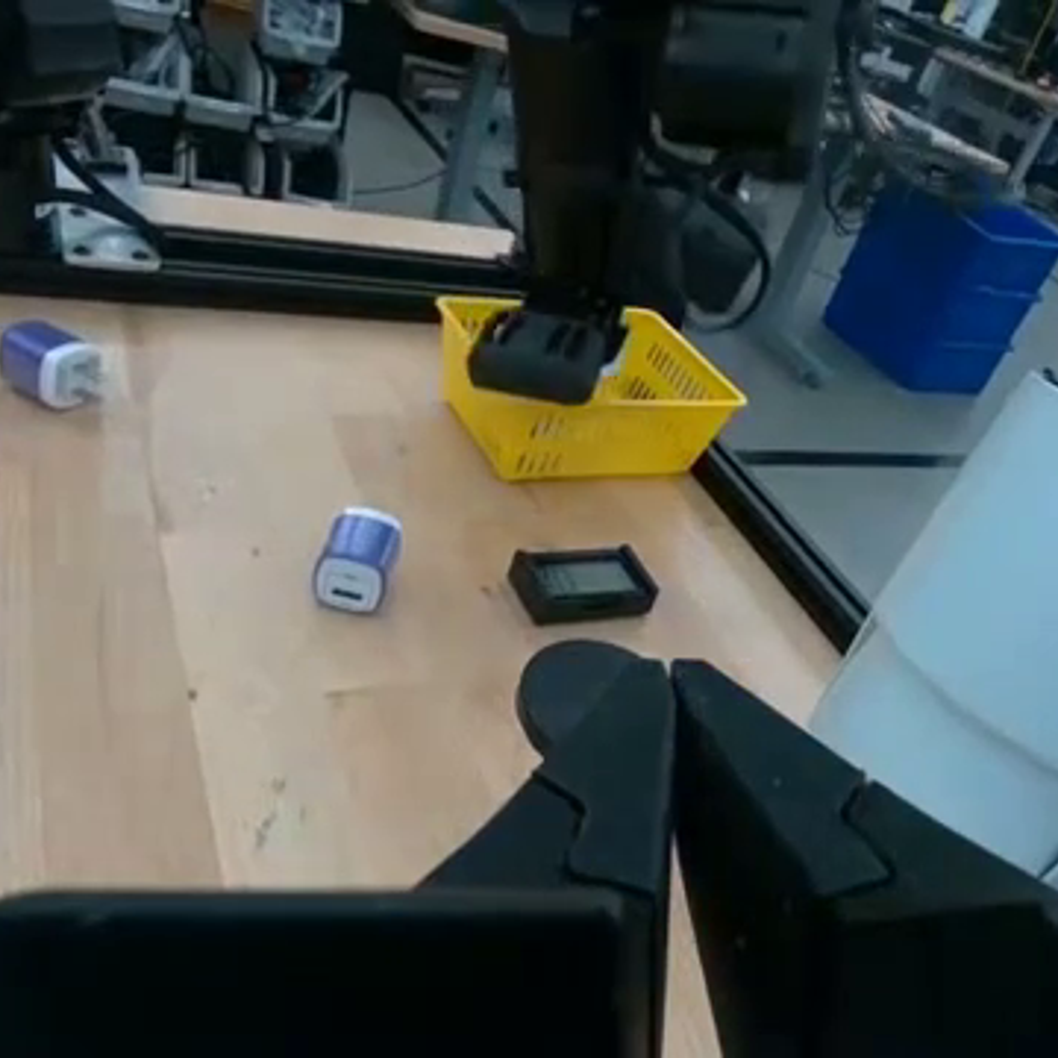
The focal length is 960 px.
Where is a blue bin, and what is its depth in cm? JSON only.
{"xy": [950, 265], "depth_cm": 280.9}
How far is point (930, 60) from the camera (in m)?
4.525
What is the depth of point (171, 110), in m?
1.873
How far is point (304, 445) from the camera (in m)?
0.487
